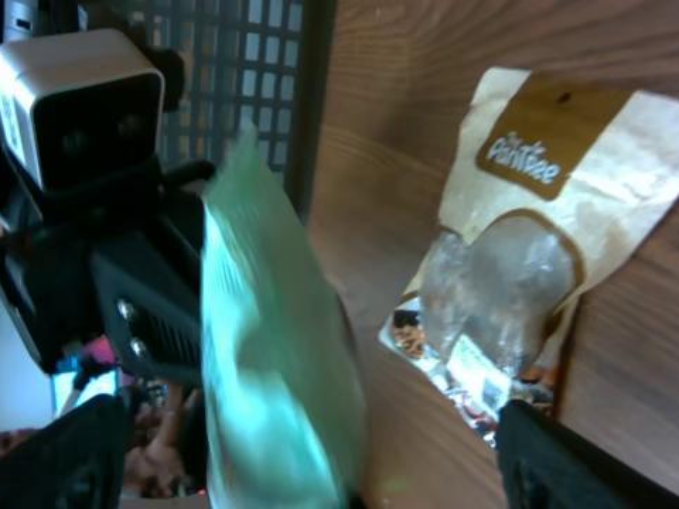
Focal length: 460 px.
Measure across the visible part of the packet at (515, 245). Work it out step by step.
Actual span ≈ 22.1 cm
Endpoints: (430, 379), (614, 90)
Span in pixels = √((614 - 430)² + (379 - 90)²) = 343 px
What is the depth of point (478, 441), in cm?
33.7
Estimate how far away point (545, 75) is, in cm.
27.9
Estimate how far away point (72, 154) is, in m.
0.148
